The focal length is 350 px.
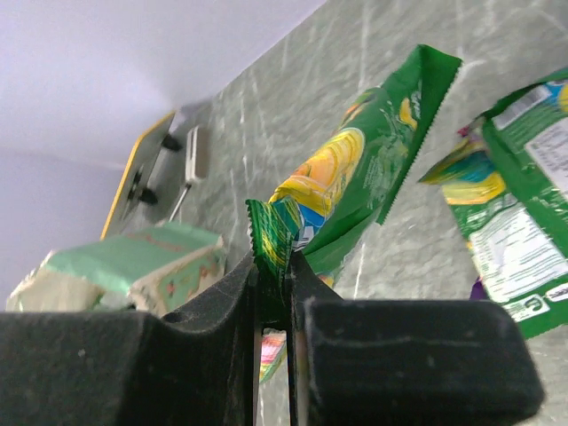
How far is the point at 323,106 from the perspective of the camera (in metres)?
0.463

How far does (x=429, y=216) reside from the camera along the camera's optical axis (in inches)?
13.52

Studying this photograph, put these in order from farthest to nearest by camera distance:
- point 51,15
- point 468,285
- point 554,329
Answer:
point 51,15, point 468,285, point 554,329

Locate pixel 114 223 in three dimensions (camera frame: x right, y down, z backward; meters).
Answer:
(-0.330, 0.024, -0.649)

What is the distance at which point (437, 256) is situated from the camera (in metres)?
0.333

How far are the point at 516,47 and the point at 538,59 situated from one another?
2.3cm

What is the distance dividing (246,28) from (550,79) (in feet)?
1.396

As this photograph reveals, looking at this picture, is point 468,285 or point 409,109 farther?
point 468,285

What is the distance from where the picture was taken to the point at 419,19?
376 millimetres

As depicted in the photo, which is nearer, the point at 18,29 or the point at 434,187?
the point at 434,187

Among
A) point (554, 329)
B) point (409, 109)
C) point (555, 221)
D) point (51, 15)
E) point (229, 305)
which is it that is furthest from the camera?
point (51, 15)

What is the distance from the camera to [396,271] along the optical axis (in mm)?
362

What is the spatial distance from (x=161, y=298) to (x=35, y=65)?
1.563 ft

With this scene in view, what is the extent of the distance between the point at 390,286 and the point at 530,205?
0.542ft

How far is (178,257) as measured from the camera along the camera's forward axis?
45.4 cm

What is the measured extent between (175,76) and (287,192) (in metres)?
0.584

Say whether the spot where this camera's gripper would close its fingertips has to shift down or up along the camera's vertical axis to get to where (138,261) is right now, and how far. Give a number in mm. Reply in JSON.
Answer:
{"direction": "down", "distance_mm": 44}

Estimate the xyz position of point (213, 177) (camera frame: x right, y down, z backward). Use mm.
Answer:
(-142, -60, -642)

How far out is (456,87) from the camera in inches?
13.32

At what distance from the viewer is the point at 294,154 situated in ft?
1.619

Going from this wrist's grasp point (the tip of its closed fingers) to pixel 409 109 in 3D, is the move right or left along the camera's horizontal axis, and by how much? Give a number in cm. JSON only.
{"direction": "right", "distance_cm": 6.4}

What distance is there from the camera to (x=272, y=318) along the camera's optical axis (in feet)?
0.403

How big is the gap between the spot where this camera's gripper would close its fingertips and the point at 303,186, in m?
0.030

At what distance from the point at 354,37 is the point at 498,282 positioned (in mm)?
335

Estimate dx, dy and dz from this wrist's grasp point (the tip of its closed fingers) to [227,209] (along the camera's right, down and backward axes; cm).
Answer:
(-10.5, -1.9, -44.9)

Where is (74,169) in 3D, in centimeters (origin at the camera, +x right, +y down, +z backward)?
(-55.9, -10.7, -89.2)

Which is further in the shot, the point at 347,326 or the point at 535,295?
the point at 535,295
